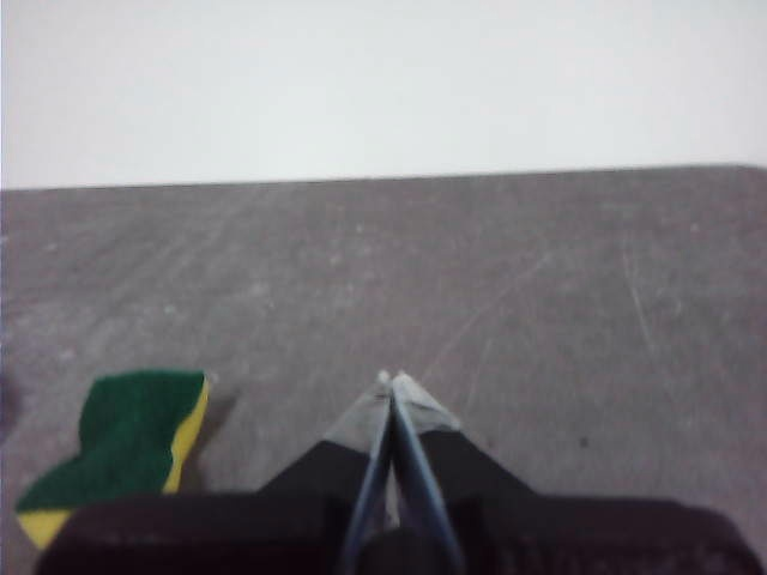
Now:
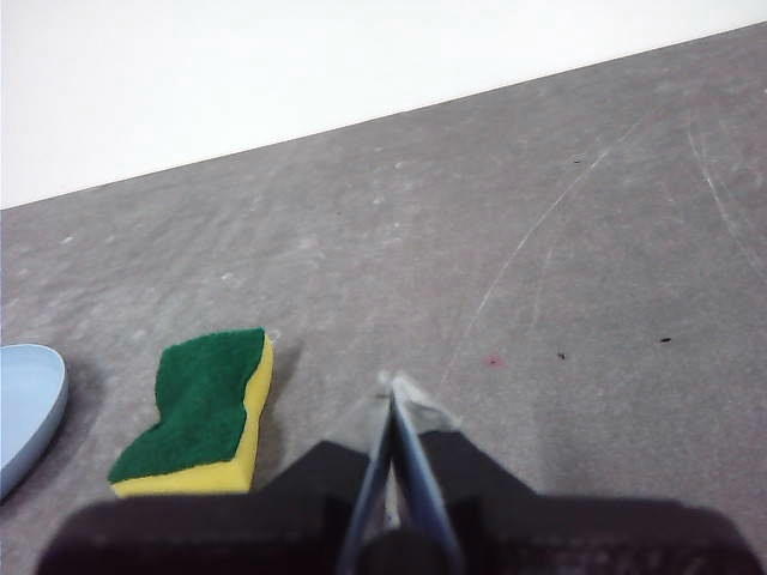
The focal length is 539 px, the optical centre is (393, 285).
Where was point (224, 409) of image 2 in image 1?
[151, 450]
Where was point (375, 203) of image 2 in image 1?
[332, 261]
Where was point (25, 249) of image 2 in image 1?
out of view
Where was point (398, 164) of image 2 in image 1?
[359, 228]
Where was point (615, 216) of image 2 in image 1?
[552, 317]
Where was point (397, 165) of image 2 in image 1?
[358, 229]
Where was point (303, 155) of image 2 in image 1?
[267, 200]
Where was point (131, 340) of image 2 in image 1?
[57, 360]
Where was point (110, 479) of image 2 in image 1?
[17, 509]
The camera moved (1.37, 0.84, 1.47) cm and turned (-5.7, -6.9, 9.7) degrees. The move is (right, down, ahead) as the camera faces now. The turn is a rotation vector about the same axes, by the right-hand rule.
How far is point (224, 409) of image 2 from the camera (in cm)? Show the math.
In image 1: (151, 450)
Lens distortion: small
Without the rotation = (151, 450) rotated by (5.7, 6.9, -9.7) degrees = (255, 418)
Disparity in x = 255 - 224 = 31 px
Pixels from centre = 255 - 393 = -138 px
Depth = (focal length * move right - pixels from centre * move ahead) / disparity = (539 * 1.37 - (-138) * 1.47) / 31 = (738.43 - (-202.86)) / 31 = 941.29 / 31 = 30.4 cm
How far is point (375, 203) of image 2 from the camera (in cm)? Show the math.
In image 1: (332, 261)
Lens distortion: small
Without the rotation = (332, 261) rotated by (5.7, 6.9, -9.7) degrees = (389, 213)
Disparity in x = 389 - 375 = 14 px
Pixels from centre = 389 - 393 = -4 px
Depth = (focal length * move right - pixels from centre * move ahead) / disparity = (539 * 1.37 - (-4) * 1.47) / 14 = (738.43 - (-5.88)) / 14 = 744.31 / 14 = 53.2 cm
